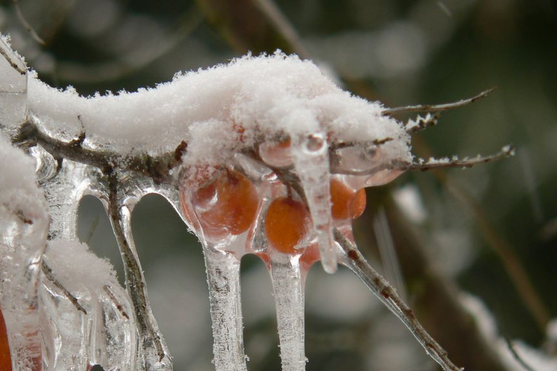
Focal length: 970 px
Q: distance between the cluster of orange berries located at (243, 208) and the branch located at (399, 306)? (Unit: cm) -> 3.1 cm
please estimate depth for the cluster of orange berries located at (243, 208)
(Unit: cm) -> 16.8 cm
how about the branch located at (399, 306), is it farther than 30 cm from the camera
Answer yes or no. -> no
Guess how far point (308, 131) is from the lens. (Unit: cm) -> 15.4 cm
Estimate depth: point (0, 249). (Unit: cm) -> 15.8 cm
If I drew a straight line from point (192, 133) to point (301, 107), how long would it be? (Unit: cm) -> 2.0 cm
